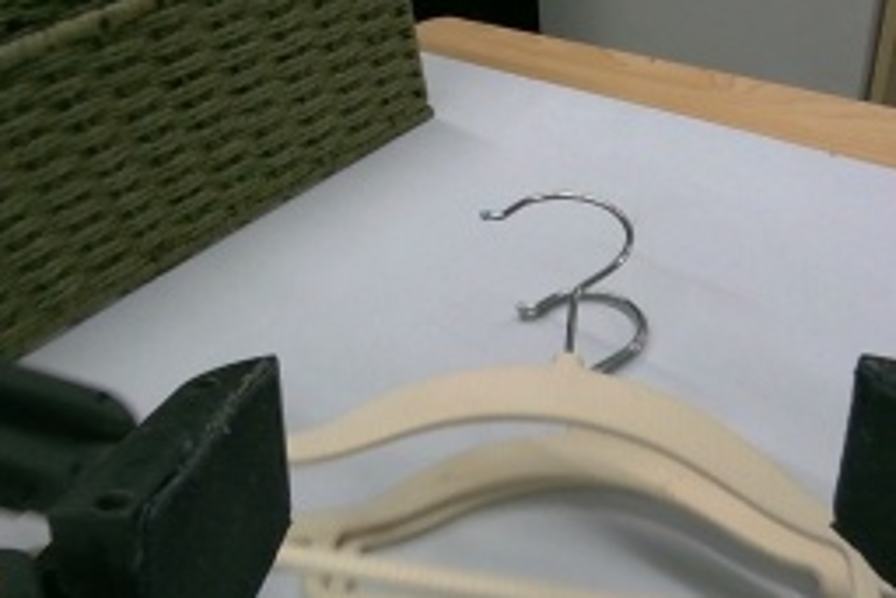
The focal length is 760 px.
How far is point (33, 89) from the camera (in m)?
0.310
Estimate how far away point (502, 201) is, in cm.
38.2
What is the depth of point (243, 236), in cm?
39.6
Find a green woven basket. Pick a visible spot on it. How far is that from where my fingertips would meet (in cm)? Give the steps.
Where the fingertips would meet: pixel (555, 396), depth ~ 11.2 cm
Green woven basket: pixel (68, 159), depth ~ 32.9 cm
Ahead = object depth - fingertip depth = 32.9 - 11.2 = 21.7 cm
Right of the fingertips ~ -19.5 cm
Down from the fingertips ~ -9.1 cm
Distance = sqrt(ahead**2 + right**2 + down**2) = sqrt(21.7**2 + (-19.5)**2 + (-9.1)**2) = 30.6 cm
